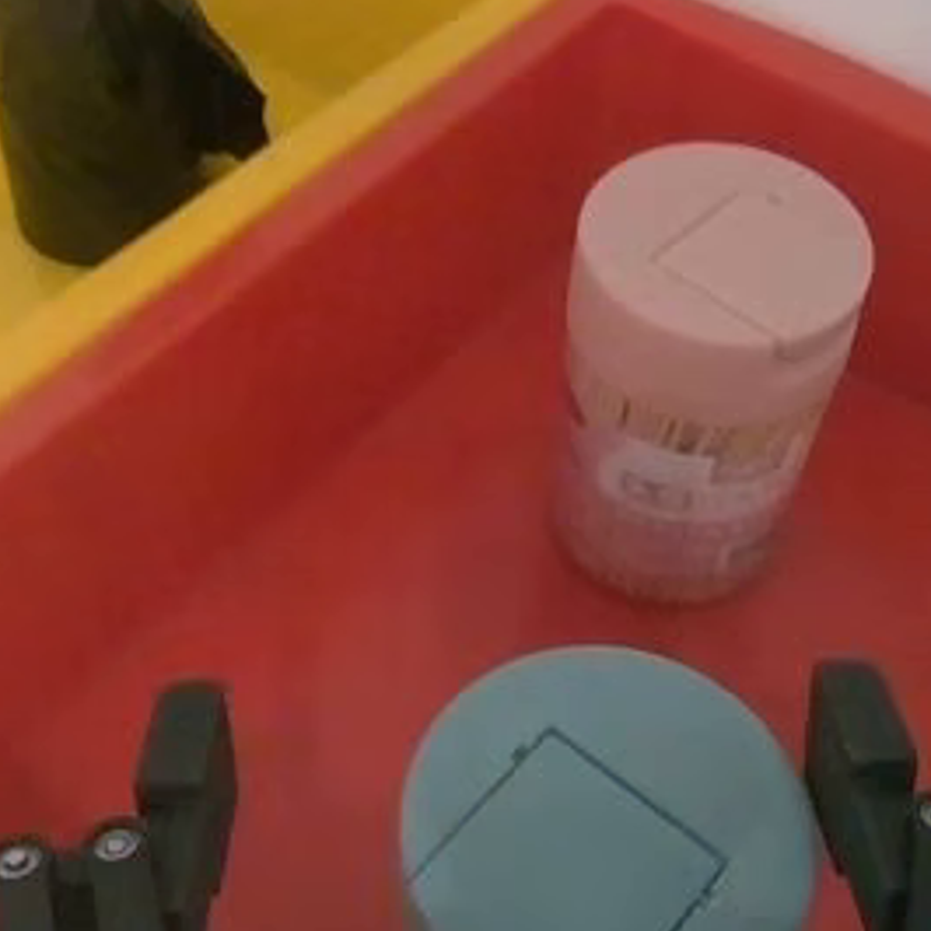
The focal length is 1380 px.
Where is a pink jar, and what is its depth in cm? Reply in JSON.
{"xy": [712, 365], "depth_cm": 22.0}
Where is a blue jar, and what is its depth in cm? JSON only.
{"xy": [596, 862], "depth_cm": 15.8}
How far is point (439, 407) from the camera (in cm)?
30.4
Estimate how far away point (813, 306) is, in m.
0.22
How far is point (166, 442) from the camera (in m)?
0.24
